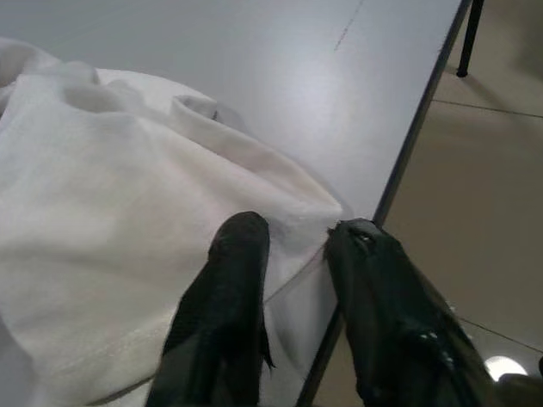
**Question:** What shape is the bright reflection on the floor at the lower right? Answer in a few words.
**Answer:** Roughly round or oval

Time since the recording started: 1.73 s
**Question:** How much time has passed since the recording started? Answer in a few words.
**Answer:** 1.73 seconds

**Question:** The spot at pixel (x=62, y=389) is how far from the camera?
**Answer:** Approximately 9.3 centimetres

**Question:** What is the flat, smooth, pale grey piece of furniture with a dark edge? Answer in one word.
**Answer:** Table

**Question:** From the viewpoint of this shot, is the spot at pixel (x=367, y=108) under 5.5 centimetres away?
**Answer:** No

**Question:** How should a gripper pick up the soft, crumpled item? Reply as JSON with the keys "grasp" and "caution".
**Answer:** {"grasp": "pinch a fold or corner between the fingers and lift slowly", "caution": "avoid pressing the fingertips hard into the tabletop"}

